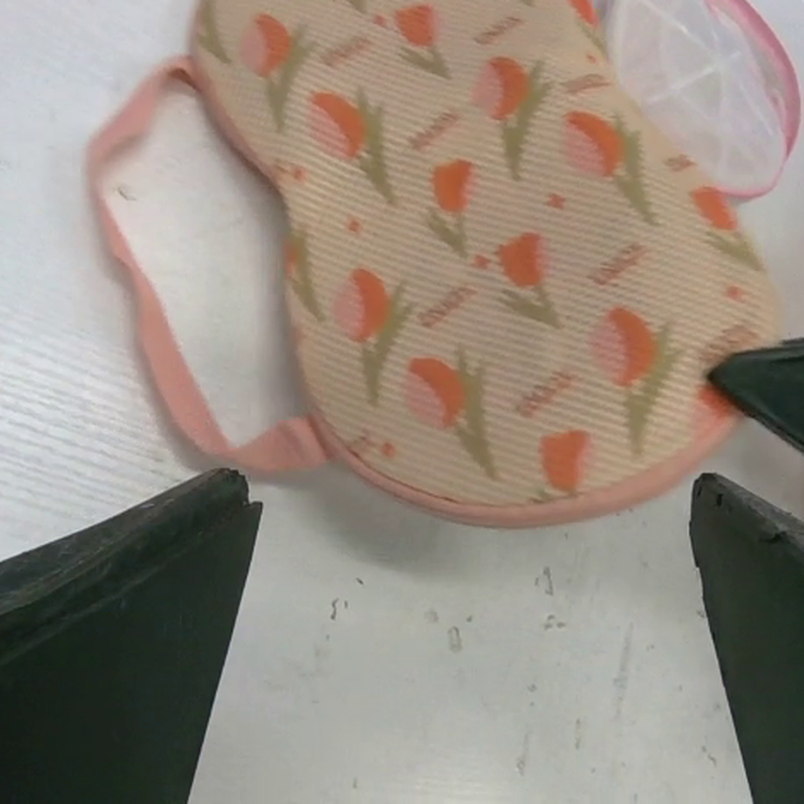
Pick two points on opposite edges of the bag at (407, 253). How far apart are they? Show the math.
True size ≈ 24.4 cm
Edge pixels: (114, 253), (753, 253)
Size in pixels = 753 − 114 = 639 px
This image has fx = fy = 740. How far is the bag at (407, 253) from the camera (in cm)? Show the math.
Depth = focal length × true size / size in pixels = 740 × 24.4 / 639 = 28.3 cm
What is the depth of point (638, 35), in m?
0.435
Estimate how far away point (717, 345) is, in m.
0.257
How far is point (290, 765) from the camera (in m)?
0.297
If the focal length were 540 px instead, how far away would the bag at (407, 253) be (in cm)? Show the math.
Depth = focal length × true size / size in pixels = 540 × 24.4 / 639 = 20.6 cm
